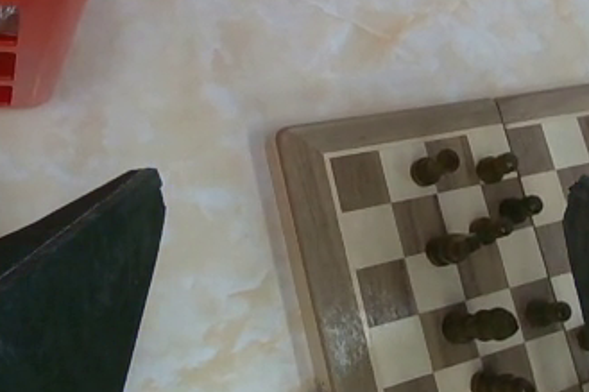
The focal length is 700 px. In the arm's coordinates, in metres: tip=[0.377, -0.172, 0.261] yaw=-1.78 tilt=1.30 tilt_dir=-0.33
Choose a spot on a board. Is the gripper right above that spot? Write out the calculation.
Board: at (358, 219)
Where the gripper would land: (185, 312)
Error right in the image ≈ 0.084 m
Error up in the image ≈ 0.051 m
Image right, in the arm's axes = (cos(yaw), sin(yaw)) = (cos(-1.78), sin(-1.78)) = (-0.208, -0.978)
Image up, in the arm's axes = (-sin(yaw), cos(yaw)) = (0.978, -0.208)
Move = error right × image right + error up × image up = 0.084 × (-0.208, -0.978) + 0.051 × (0.978, -0.208) = (0.032, -0.093) m
Goal = tip + move = (0.377, -0.172) + (0.032, -0.093) = (0.409, -0.265) m
Distance to move = √(0.032² + (-0.093)²) = 0.098 m
Lined up (within 0.02 m)? 0.098 ≥ 0.02, so no
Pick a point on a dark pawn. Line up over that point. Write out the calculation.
Dark pawn: at (426, 172)
Where the gripper would land: (185, 312)
Error right in the image ≈ 0.121 m
Error up in the image ≈ 0.078 m
Image right, in the arm's axes = (cos(yaw), sin(yaw)) = (cos(-1.78), sin(-1.78)) = (-0.208, -0.978)
Image up, in the arm's axes = (-sin(yaw), cos(yaw)) = (0.978, -0.208)
Move = error right × image right + error up × image up = 0.121 × (-0.208, -0.978) + 0.078 × (0.978, -0.208) = (0.051, -0.135) m
Goal = tip + move = (0.377, -0.172) + (0.051, -0.135) = (0.428, -0.307) m
Distance to move = √(0.051² + (-0.135)²) = 0.144 m
Lined up to begin with (within 0.02 m)? 0.144 ≥ 0.02, so no
